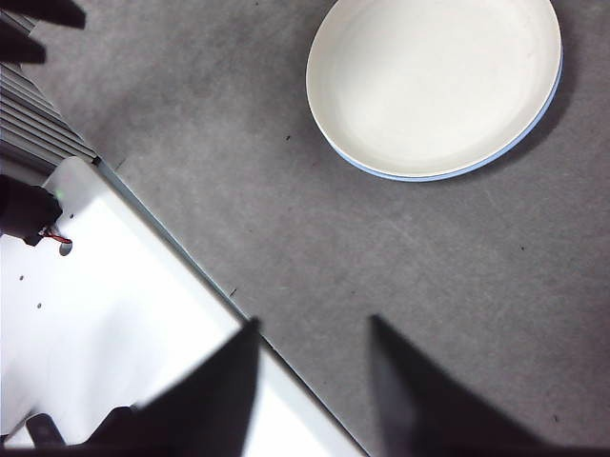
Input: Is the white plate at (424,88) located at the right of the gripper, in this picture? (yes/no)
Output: yes
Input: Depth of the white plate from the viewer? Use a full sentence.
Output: The white plate lies at roughly 375 millimetres from the camera.
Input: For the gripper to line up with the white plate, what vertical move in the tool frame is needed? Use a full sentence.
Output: The up/down move of the end effector in its own frame that lines it up with the white plate is 49 millimetres up.
